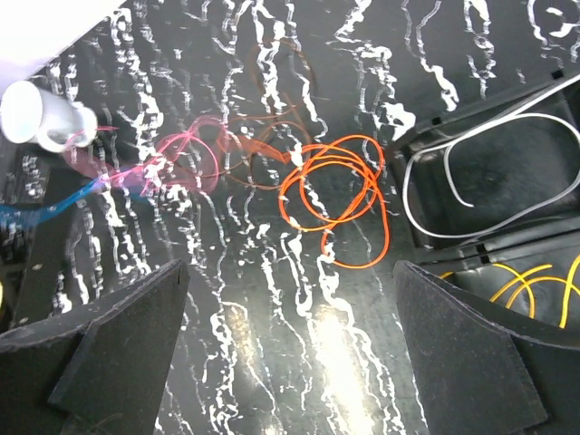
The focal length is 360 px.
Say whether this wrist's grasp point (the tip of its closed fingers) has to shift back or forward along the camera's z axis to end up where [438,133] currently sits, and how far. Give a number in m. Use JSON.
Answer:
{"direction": "forward", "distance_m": 0.179}

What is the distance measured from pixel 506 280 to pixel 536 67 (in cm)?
20.7

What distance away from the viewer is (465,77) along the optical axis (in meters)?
0.360

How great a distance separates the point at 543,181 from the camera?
1.092 ft

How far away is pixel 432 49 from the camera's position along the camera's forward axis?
372 millimetres

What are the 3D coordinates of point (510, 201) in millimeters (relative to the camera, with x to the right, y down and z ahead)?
(212, -19, 343)

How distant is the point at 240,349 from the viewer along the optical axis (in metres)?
0.465

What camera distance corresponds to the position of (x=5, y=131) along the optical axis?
0.501m

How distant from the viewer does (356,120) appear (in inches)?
15.90

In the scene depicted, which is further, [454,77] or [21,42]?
[21,42]

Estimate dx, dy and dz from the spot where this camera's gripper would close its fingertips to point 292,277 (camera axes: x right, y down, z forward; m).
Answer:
(0.000, 0.050, 0.287)

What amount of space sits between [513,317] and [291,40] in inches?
17.02

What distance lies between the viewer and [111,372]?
8.5cm

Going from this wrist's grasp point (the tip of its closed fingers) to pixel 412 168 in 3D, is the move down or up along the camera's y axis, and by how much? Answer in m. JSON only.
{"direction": "up", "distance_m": 0.073}

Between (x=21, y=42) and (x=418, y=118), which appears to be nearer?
(x=418, y=118)

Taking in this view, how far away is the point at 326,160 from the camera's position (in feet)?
1.371

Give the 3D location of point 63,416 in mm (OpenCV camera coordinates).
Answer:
(-45, 39, 69)

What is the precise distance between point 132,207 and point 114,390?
19.59 inches

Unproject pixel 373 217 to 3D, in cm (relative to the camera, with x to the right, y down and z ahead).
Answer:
(9.0, -0.4, 39.7)

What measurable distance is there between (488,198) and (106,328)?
0.361m

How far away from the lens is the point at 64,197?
508mm

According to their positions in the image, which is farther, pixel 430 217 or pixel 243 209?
pixel 243 209

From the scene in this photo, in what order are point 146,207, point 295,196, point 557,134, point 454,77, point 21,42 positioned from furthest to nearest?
point 21,42 > point 146,207 > point 295,196 > point 454,77 > point 557,134

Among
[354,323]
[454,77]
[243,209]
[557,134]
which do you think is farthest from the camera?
[243,209]

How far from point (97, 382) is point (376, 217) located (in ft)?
1.137

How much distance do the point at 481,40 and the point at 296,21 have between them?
0.693 feet

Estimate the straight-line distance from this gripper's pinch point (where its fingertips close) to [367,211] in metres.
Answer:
0.266
